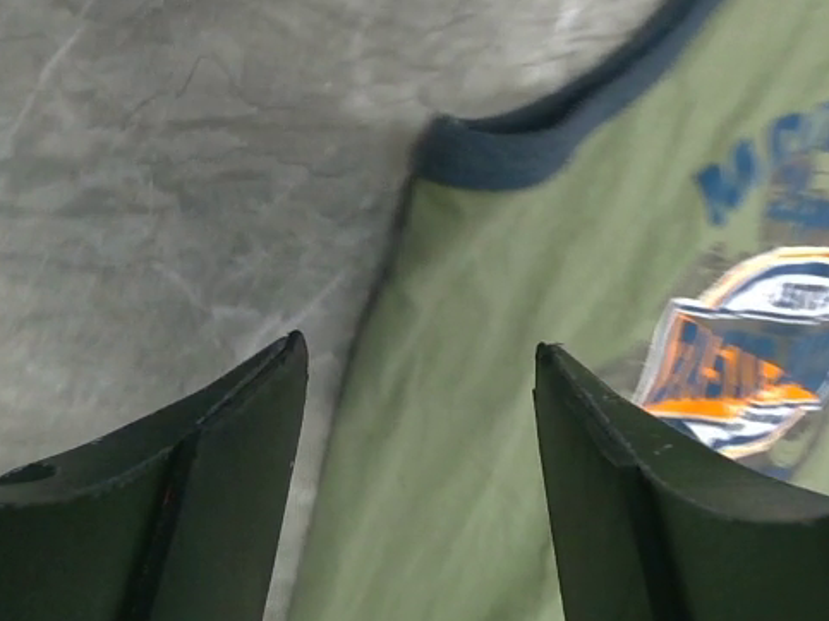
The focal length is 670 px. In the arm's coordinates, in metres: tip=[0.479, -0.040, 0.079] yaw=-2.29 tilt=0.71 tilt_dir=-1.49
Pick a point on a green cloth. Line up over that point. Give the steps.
Green cloth: pixel (822, 124)
Spot straight below the gripper: (318, 263)
Error right in the image ≈ 0.230 m
Error up in the image ≈ 0.024 m
Image right, in the arm's axes = (cos(yaw), sin(yaw)) = (cos(-2.29), sin(-2.29)) = (-0.659, -0.752)
Image up, in the arm's axes = (-sin(yaw), cos(yaw)) = (0.752, -0.659)
Move = error right × image right + error up × image up = 0.230 × (-0.659, -0.752) + 0.024 × (0.752, -0.659) = (-0.134, -0.189) m
Target = tip + move = (0.479, -0.040) + (-0.134, -0.189) = (0.345, -0.229) m
Distance to move = √((-0.134)² + (-0.189)²) = 0.232 m
Lined up before the move (within 0.02 m)? 0.232 ≥ 0.02, so no
